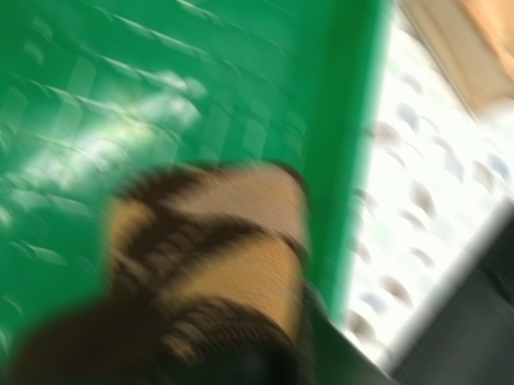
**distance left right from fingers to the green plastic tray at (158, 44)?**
Should be 83mm to the left.

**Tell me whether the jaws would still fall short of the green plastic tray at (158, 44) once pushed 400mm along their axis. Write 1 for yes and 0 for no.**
0

